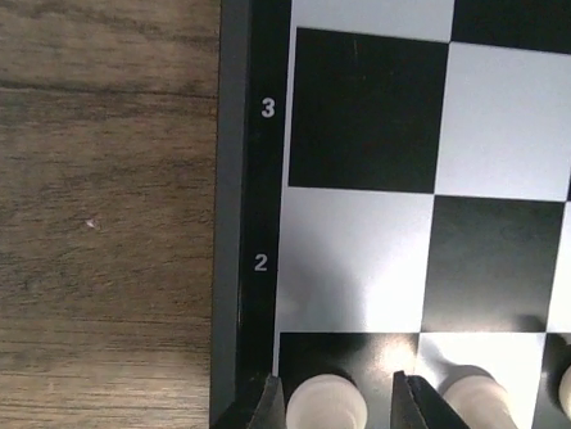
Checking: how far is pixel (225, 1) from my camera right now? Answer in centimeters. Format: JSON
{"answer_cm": 10}

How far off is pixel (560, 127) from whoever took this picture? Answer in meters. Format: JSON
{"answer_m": 0.11}

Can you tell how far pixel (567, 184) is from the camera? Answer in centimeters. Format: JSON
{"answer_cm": 11}

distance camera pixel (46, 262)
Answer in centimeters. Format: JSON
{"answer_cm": 12}

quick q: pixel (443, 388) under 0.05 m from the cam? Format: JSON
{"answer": false}

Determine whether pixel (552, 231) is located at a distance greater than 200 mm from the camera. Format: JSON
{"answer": false}

